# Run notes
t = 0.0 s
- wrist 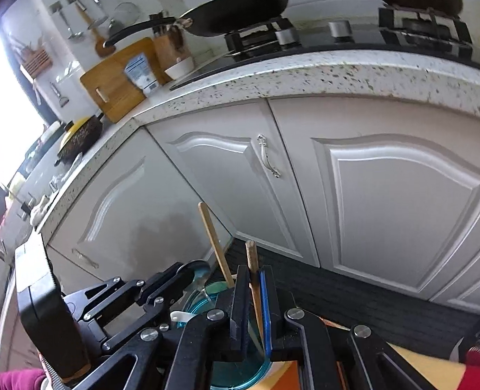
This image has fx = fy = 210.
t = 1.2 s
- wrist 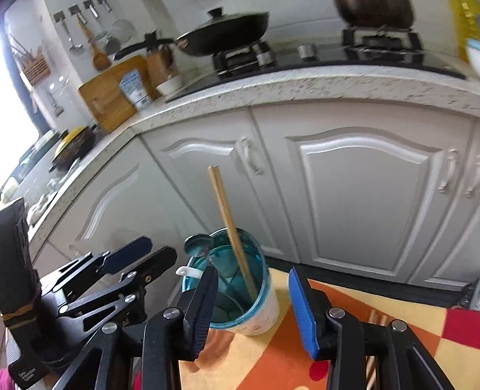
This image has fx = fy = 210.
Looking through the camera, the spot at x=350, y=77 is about 253 millimetres away.
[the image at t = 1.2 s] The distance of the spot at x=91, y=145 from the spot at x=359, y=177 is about 1012 millimetres.
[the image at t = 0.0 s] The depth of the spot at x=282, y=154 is 395 millimetres.
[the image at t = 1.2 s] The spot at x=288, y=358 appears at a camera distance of 237 millimetres.
